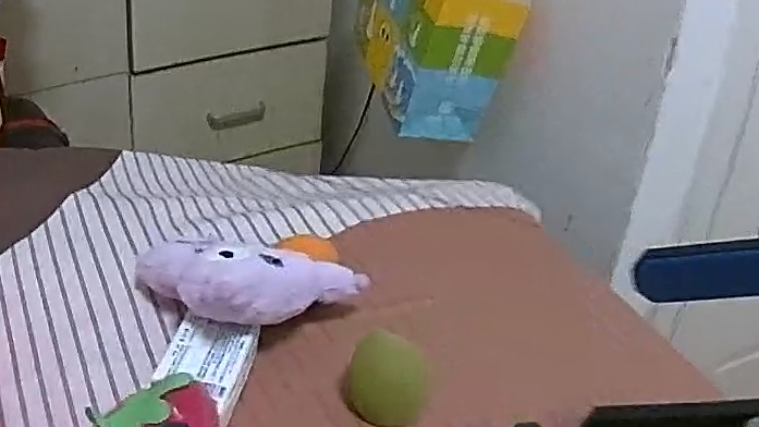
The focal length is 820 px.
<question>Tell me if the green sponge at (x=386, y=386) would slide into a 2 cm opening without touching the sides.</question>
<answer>No</answer>
